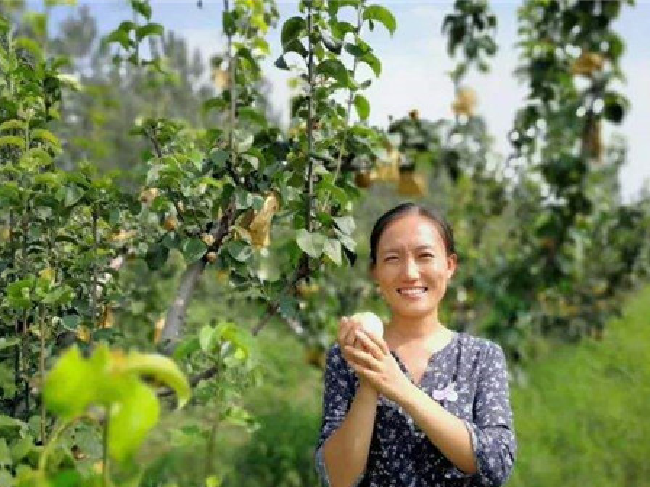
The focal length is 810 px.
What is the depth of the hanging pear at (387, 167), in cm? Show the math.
Edges: (391, 149), (391, 181)
Physical span ≈ 9.4 cm
Span in pixels = 181 - 149 = 32 px
Distance = focal length × physical span / span in pixels = 810 × 9.4 / 32 = 237.9 cm
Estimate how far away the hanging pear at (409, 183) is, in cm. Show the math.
Edges: (397, 185), (425, 185)
Physical span ≈ 9.4 cm
Span in pixels = 425 - 397 = 28 px
Distance = focal length × physical span / span in pixels = 810 × 9.4 / 28 = 271.9 cm
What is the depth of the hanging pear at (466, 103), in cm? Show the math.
Edges: (465, 86), (465, 116)
Physical span ≈ 14.6 cm
Span in pixels = 116 - 86 = 30 px
Distance = focal length × physical span / span in pixels = 810 × 14.6 / 30 = 394.2 cm
